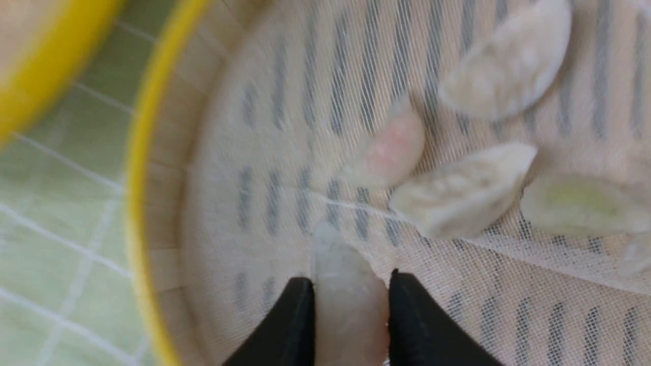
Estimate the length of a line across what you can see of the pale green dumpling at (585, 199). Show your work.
True size ≈ 2.3 cm
Endpoints: (584, 235), (587, 178)
Size in the image = √((587 − 584)² + (235 − 178)²) = 57 px
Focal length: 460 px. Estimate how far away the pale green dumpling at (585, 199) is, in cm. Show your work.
Depth = focal length × true size / size in the image = 460 × 2.3 / 57 = 18.6 cm
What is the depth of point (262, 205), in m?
0.20
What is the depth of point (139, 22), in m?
0.26
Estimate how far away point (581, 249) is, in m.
0.19
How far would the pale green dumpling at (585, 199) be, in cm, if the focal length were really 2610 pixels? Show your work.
Depth = focal length × true size / size in the image = 2610 × 2.3 / 57 = 105.3 cm
